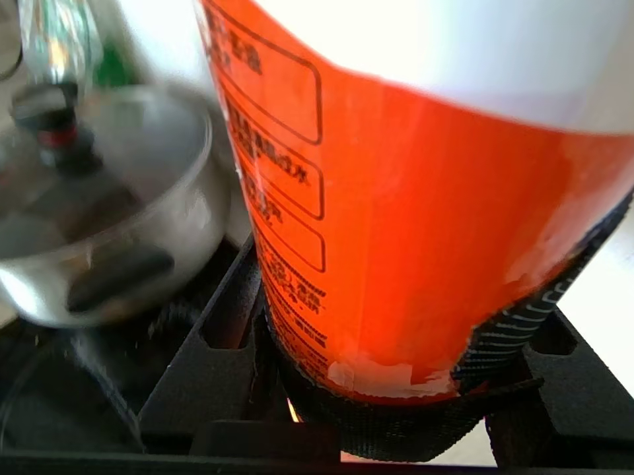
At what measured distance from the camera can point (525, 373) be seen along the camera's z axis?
7.1cm

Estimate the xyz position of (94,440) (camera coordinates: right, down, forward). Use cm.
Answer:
(-15.8, 14.5, 30.8)

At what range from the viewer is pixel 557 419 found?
0.06 meters

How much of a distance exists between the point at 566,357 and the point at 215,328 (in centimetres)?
6.3

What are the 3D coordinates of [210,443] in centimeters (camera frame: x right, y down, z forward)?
(-1.5, 2.8, 5.9)

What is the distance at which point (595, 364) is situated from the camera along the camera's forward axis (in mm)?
71

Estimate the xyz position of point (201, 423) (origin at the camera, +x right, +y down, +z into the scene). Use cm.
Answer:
(-1.7, 2.7, 6.4)

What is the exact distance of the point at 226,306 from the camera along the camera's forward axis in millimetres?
85

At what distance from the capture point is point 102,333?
1.202ft

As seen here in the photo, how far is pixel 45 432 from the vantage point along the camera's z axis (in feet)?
1.04

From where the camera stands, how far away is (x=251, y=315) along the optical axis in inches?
3.32

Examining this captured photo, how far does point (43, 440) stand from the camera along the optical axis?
1.035 feet

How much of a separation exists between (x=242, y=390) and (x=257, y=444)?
12 millimetres

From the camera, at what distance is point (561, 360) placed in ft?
0.24
